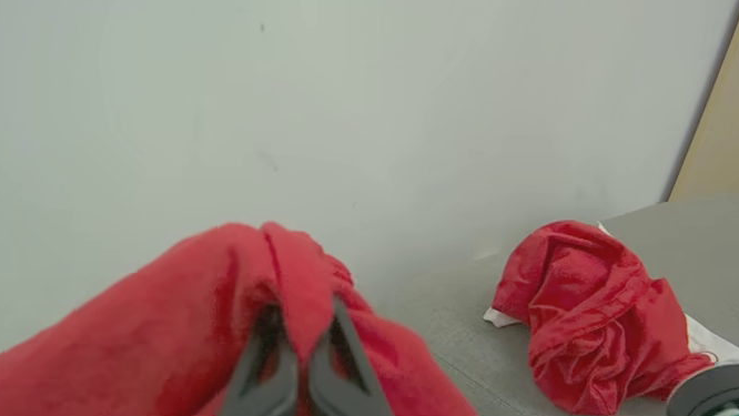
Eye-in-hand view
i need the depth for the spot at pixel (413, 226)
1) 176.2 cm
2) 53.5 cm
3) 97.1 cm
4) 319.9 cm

3) 97.1 cm

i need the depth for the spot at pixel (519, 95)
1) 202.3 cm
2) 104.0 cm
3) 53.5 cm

2) 104.0 cm

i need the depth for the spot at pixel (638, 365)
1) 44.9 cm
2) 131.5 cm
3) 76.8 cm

1) 44.9 cm

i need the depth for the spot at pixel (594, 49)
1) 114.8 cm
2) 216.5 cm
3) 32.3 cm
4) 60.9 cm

1) 114.8 cm

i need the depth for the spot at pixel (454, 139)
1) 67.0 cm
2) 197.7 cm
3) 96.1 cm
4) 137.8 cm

3) 96.1 cm

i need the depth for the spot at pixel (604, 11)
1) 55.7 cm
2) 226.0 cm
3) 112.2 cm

3) 112.2 cm

